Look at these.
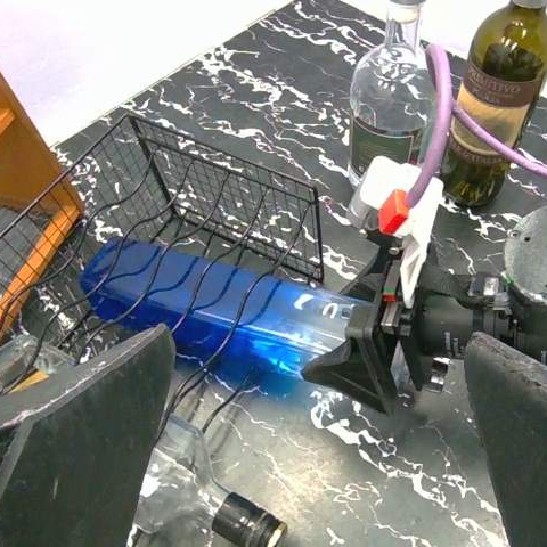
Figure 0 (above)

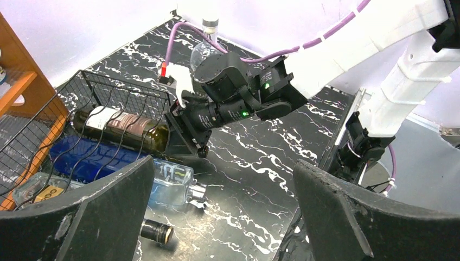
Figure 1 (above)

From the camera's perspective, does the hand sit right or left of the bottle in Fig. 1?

Right

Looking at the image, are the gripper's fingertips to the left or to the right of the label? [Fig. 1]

Right

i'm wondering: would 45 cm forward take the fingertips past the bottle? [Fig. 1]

Yes

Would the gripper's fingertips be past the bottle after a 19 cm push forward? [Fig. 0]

No

